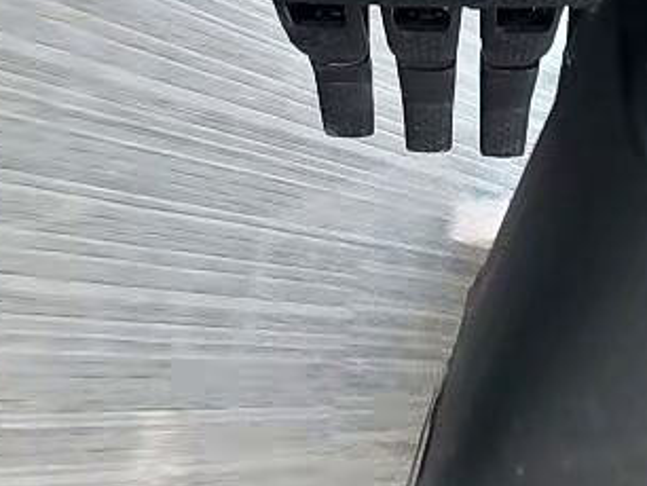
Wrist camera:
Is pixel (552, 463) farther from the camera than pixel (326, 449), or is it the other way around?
Probably pixel (326, 449).
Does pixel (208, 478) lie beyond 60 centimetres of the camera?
yes
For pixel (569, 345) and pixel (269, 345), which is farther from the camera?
Pixel (269, 345).
